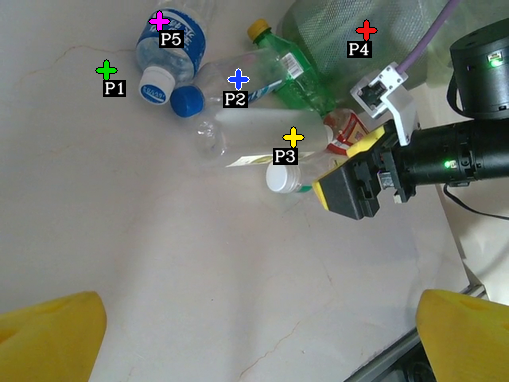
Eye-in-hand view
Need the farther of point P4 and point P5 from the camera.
Point P4
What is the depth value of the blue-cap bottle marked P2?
About 0.352 m
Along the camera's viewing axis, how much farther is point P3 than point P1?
About 0.061 m
